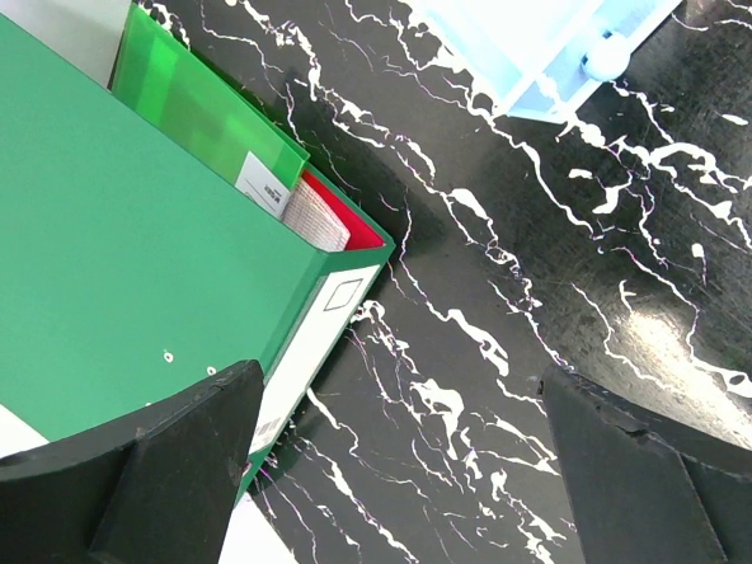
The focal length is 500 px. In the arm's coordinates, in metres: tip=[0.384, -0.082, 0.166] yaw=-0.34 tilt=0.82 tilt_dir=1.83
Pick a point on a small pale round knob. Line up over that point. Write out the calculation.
Small pale round knob: at (605, 62)
Spot straight below the gripper: (546, 295)
Offset right in the picture ≈ 0.030 m
Offset up in the picture ≈ 0.108 m
Picture right, in the arm's axes = (cos(yaw), sin(yaw)) = (cos(-0.34), sin(-0.34)) = (0.943, -0.333)
Picture up, in the arm's axes = (-sin(yaw), cos(yaw)) = (0.333, 0.943)
Move = offset right × picture right + offset up × picture up = 0.030 × (0.943, -0.333) + 0.108 × (0.333, 0.943) = (0.064, 0.092) m
Goal = tip + move = (0.384, -0.082) + (0.064, 0.092) = (0.448, 0.010) m
Distance to move = √(0.064² + 0.092²) = 0.112 m
Lined up before the move (within 0.02 m)? 0.112 ≥ 0.02, so no
